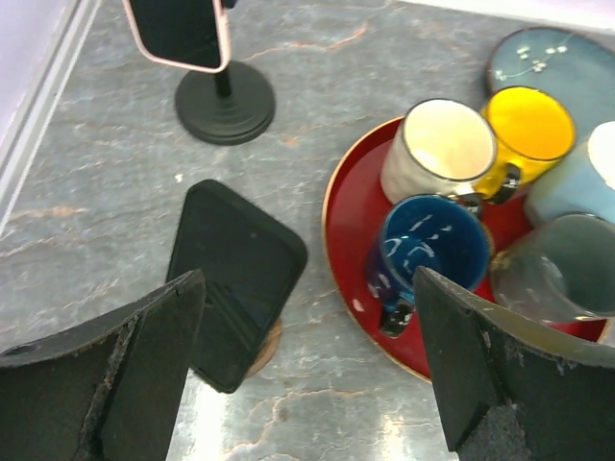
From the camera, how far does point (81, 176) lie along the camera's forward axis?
381 millimetres

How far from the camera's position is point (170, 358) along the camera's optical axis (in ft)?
0.376

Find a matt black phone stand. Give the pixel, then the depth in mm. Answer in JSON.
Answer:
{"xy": [224, 101], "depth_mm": 410}

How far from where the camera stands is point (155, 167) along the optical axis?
15.48 inches

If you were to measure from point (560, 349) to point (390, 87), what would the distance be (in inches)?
17.65

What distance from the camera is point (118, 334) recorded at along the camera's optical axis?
0.282ft

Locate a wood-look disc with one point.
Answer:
(267,344)

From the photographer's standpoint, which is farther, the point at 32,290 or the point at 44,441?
the point at 32,290

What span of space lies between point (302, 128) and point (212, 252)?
0.854 feet

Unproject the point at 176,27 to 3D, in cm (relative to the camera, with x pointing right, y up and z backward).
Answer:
(-10.4, 15.6, -28.3)

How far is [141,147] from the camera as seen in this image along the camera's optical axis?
15.76 inches

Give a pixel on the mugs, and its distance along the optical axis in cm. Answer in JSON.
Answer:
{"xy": [428, 245], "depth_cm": 36.0}

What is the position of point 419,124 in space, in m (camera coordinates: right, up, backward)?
(0.100, 0.101, -0.351)

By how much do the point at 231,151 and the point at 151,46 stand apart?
0.131 metres

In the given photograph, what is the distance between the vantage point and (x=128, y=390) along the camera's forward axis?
8.9 centimetres

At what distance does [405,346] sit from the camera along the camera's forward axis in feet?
1.131

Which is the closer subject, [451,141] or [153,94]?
[451,141]

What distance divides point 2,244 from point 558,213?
527 mm

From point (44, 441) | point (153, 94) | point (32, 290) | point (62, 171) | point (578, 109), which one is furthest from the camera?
point (578, 109)

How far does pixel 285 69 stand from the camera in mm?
461
